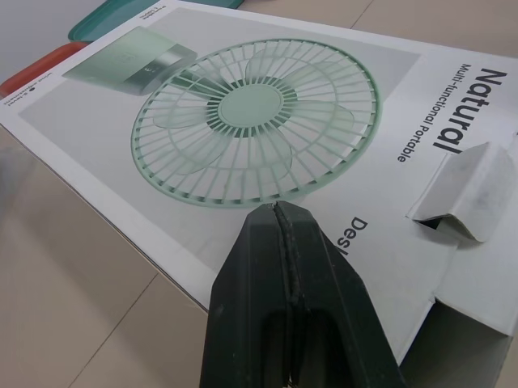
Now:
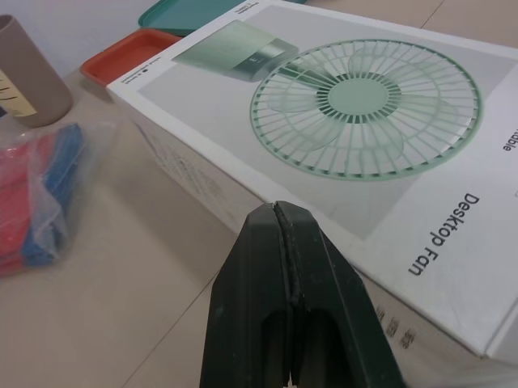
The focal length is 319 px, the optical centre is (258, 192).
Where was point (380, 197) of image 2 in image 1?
hidden
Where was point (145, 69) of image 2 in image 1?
[32, 88]
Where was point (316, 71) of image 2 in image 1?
[210, 78]
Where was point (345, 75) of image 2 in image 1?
[240, 81]
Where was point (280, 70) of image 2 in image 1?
[173, 80]
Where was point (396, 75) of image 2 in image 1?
[293, 78]
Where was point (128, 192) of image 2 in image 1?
[39, 225]
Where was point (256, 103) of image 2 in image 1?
[140, 119]
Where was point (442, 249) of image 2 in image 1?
hidden
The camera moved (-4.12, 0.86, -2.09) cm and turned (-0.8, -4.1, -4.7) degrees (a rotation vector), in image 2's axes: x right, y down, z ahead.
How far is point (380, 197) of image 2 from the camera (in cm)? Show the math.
Match in image 1: hidden, so can't triangulate
Estimated depth ≈ 12.2 cm
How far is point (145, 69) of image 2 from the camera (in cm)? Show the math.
Match in image 1: (32, 88)
Lens distortion: small
With the camera's turn undone = (32, 88) rotated by (0.8, 4.1, 4.7) degrees = (73, 71)
Disparity in x = 73 − 145 = -72 px
Pixels from centre = 73 − 258 = -185 px
Depth = (focal length × move right − pixels from centre × move ahead) / disparity = (319 × (-4.12) − (-185) × (-2.09)) / (-72) = (-1314.28 − 386.65) / (-72) = -1700.93 / (-72) = 23.6 cm
